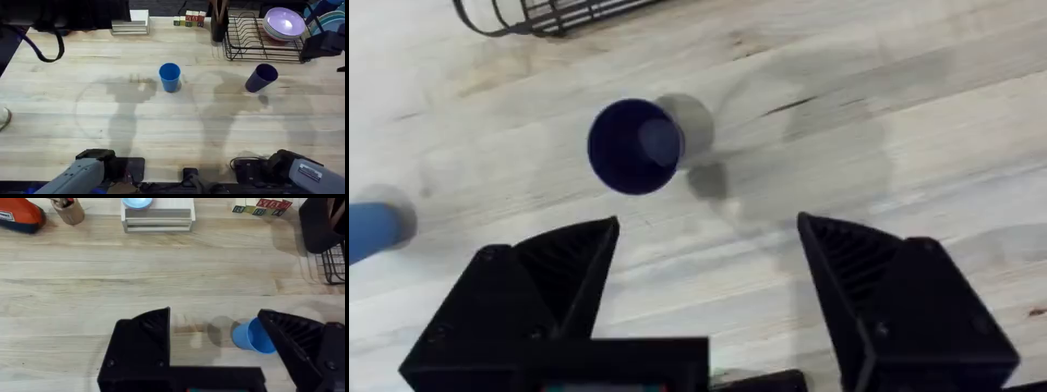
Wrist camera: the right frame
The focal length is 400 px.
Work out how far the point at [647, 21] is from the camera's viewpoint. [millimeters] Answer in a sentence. The point at [647, 21] lies at roughly 398 mm from the camera.
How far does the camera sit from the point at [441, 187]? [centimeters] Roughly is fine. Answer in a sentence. The point at [441, 187] lies at roughly 44 cm from the camera.
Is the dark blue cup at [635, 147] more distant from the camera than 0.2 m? Yes.
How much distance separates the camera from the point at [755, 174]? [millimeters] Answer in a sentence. From where the picture was taken, the point at [755, 174] is about 411 mm away.
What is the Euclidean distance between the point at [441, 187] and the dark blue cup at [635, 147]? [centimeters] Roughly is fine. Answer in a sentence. As the crow flies, the point at [441, 187] to the dark blue cup at [635, 147] is 23 cm.
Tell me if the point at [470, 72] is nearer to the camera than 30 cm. No.
